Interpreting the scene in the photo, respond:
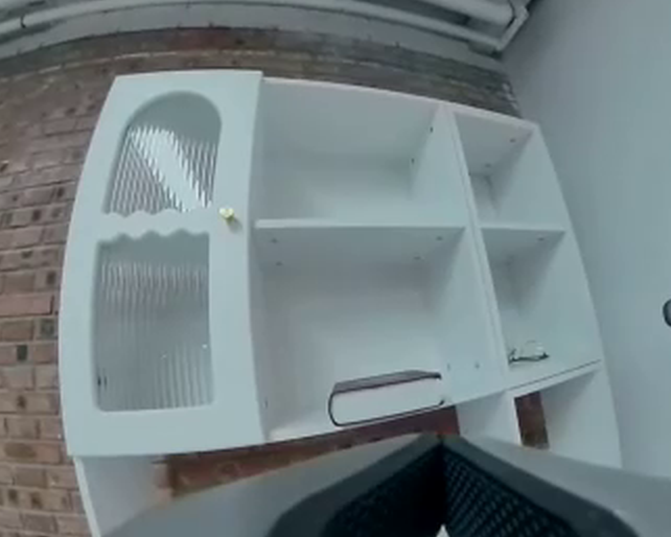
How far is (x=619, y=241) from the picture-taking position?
0.678 metres

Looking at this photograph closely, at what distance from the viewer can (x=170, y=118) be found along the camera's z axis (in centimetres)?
54.7

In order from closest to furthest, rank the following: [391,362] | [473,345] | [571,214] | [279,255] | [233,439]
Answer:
[233,439] < [473,345] < [279,255] < [391,362] < [571,214]

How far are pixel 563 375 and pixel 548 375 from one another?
0.040 m

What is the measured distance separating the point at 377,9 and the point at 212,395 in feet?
4.088

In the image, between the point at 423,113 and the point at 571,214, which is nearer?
the point at 423,113

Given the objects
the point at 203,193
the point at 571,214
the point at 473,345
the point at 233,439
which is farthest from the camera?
the point at 571,214

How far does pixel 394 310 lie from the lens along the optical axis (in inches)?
29.25

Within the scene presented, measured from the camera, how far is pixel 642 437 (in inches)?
21.92

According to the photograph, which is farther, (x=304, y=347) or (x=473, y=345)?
(x=304, y=347)

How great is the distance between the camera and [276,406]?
627mm

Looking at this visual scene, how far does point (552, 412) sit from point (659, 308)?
425 mm

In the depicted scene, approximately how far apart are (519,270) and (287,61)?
103.3cm

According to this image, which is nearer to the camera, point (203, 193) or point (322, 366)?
point (203, 193)

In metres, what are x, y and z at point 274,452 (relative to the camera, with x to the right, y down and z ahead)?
(-0.155, 0.407, 0.674)

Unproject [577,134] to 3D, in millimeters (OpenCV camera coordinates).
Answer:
(794, -482, 817)

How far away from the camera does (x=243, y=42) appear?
1.034 metres

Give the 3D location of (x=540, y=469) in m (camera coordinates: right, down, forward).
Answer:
(0.052, 0.056, 0.064)

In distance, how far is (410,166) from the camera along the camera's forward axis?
0.839 meters

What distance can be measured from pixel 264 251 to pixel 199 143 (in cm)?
22.1

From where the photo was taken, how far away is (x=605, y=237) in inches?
28.80

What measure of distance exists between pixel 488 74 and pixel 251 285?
1.357 m

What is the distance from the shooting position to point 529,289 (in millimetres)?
730
